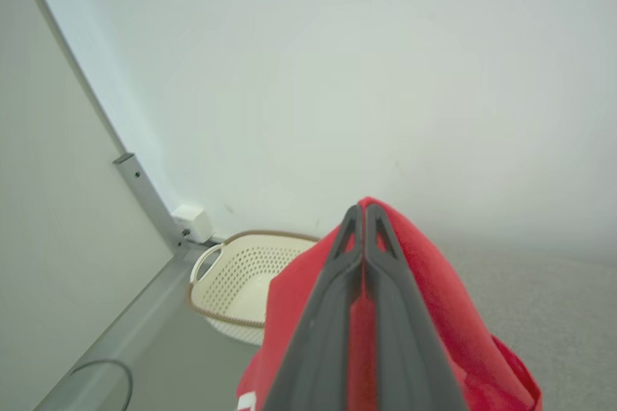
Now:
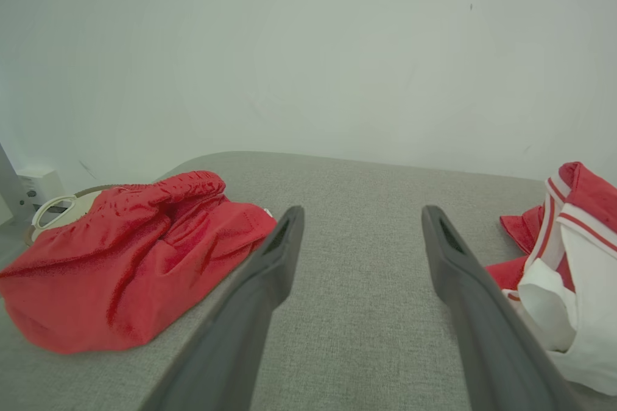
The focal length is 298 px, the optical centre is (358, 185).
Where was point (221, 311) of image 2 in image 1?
on the gripper
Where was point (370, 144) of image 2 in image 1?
[551, 221]
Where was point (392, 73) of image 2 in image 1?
[606, 131]
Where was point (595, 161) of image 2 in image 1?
out of view
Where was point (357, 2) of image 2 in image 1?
[563, 29]
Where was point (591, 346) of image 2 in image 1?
out of view
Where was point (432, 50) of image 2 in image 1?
out of view
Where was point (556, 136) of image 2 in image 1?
out of view
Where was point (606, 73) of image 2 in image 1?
out of view
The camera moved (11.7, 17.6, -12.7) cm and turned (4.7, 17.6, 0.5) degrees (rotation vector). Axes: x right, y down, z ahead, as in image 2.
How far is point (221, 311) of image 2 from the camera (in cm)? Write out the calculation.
Match in image 1: it moves with the camera, so can't triangulate
Depth by eye ≈ 6.5 cm
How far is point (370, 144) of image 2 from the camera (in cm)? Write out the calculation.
Match in image 1: (551, 221)
Lens distortion: small
Without the rotation = (551, 221) rotated by (-4.7, -17.6, -0.5) degrees = (441, 239)
Disparity in y = 239 - 144 = 95 px
Pixels from centre = 239 - 185 = 54 px
Depth = (focal length * move down - pixels from centre * move ahead) / disparity = (298 * 17.6 - 54 * (-12.7)) / 95 = (5244.8 - (-685.8)) / 95 = 5930.6 / 95 = 62.4 cm
